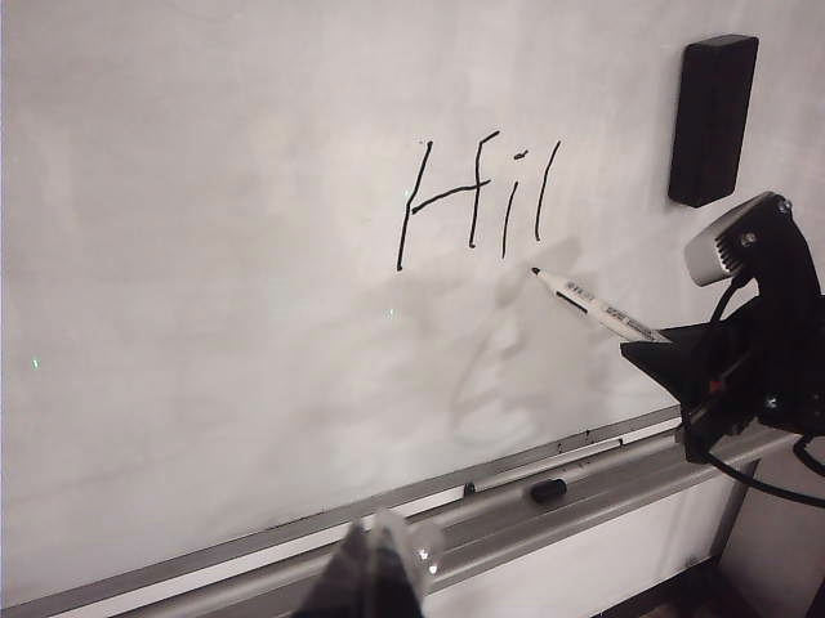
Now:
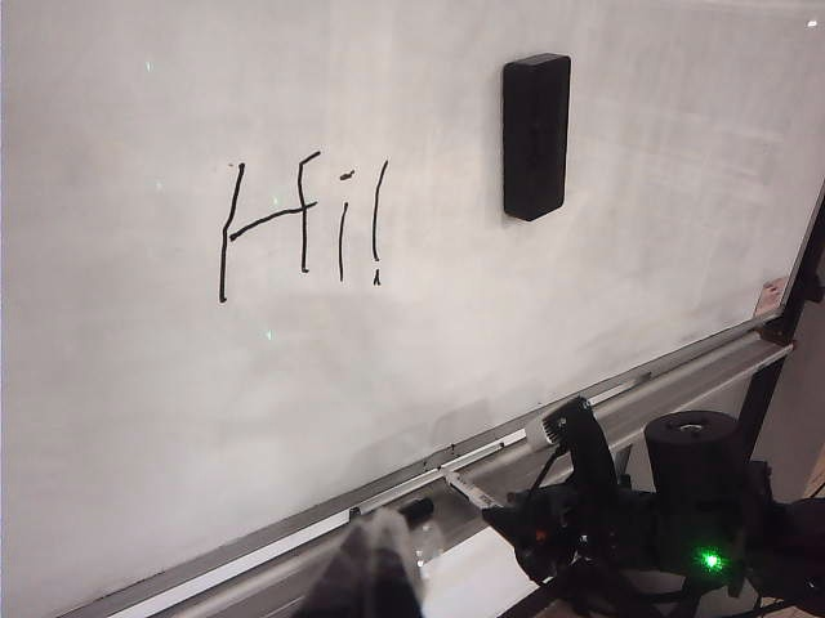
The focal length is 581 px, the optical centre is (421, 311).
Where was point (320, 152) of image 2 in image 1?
[499, 132]
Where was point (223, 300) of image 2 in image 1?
[399, 269]
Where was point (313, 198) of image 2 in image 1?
[488, 177]
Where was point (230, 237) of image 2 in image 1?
[412, 210]
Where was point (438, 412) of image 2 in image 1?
[579, 396]
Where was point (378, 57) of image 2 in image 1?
[563, 38]
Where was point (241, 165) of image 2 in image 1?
[429, 143]
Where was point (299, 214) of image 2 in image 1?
[473, 191]
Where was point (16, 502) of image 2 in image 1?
[217, 433]
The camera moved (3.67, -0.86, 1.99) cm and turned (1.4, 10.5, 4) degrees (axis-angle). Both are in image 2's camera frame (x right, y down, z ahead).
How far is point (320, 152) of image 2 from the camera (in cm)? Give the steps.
Same point in image 1: (499, 132)
Lens distortion: small
Without the rotation = (499, 132) rotated by (-1.4, -10.5, -4) degrees = (380, 147)
Disparity in x = 380 − 320 = 60 px
Pixels from centre = 380 − 421 = -41 px
Depth = (focal length × move right − pixels from centre × move ahead) ÷ disparity = (581 × 3.67 − (-41) × 1.99) ÷ 60 = (2132.27 − (-81.59)) ÷ 60 = 2213.86 ÷ 60 = 36.9 cm
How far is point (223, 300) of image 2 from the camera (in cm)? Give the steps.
Same point in image 1: (399, 269)
Lens distortion: small
Without the rotation = (399, 269) rotated by (-1.4, -10.5, -4) degrees = (288, 288)
Disparity in x = 288 − 223 = 65 px
Pixels from centre = 288 − 421 = -133 px
Depth = (focal length × move right − pixels from centre × move ahead) ÷ disparity = (581 × 3.67 − (-133) × 1.99) ÷ 65 = (2132.27 − (-264.67)) ÷ 65 = 2396.94 ÷ 65 = 36.9 cm
